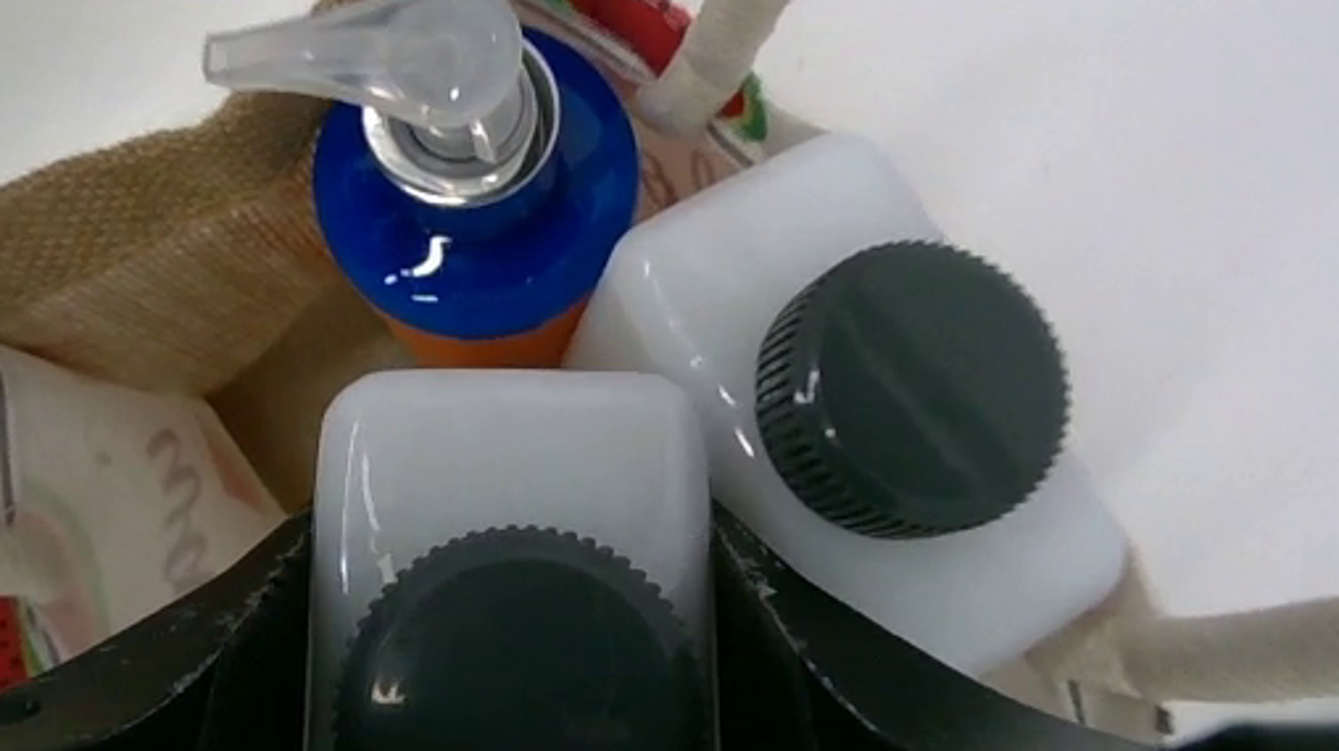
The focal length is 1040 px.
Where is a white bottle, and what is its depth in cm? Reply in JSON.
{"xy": [902, 401], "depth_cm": 11.6}
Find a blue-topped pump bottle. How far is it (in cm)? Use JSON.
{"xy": [475, 151], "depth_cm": 13.5}
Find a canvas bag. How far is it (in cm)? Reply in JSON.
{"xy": [159, 262], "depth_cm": 18.0}
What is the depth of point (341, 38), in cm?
12.4
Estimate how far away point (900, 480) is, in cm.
11.5
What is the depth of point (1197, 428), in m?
0.291
